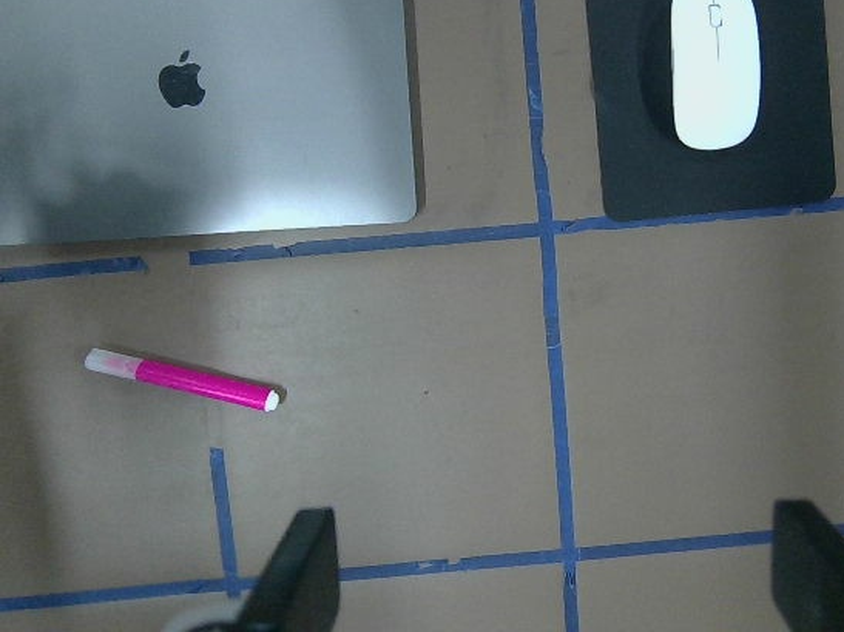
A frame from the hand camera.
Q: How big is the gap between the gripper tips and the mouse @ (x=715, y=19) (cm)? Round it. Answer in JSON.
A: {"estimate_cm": 40}
